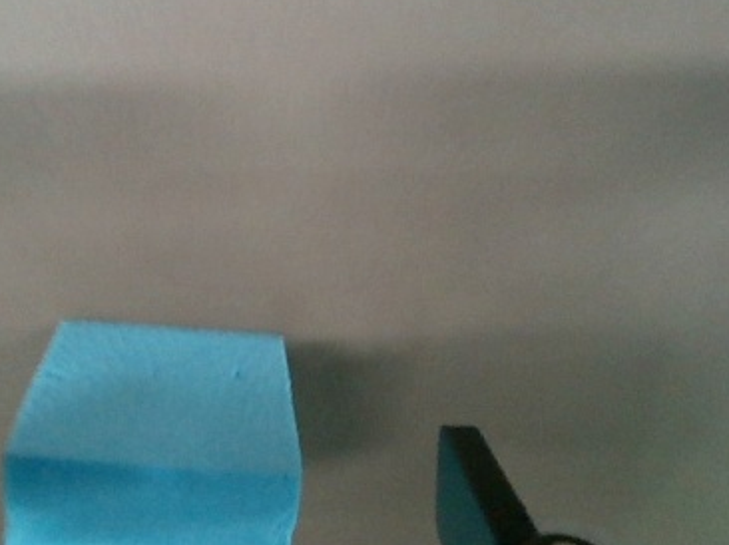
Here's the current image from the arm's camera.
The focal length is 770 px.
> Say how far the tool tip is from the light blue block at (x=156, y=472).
roughly 22 mm
